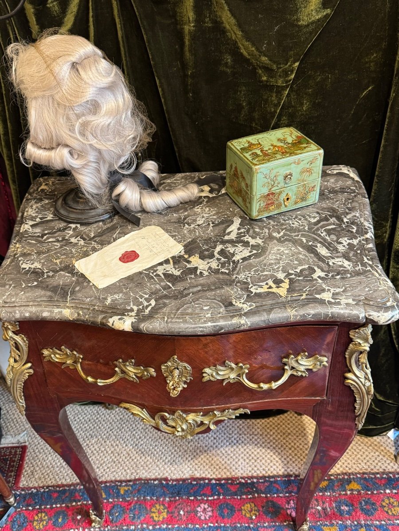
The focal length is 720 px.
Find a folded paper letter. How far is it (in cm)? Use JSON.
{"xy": [128, 255], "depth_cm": 119.4}
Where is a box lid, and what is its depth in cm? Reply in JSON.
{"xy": [273, 145], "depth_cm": 124.3}
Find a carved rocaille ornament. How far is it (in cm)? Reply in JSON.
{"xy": [181, 420], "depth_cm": 123.1}
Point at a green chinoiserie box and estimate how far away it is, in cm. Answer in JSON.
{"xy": [273, 172], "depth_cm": 120.4}
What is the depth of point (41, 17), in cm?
131.9
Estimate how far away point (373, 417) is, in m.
1.660
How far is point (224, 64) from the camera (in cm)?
135.4
